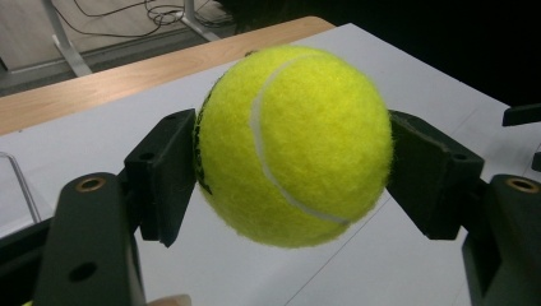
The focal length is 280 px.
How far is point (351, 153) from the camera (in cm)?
8.1
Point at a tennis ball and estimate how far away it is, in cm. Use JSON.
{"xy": [294, 143], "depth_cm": 7.8}
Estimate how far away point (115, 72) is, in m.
0.41
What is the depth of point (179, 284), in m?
0.21
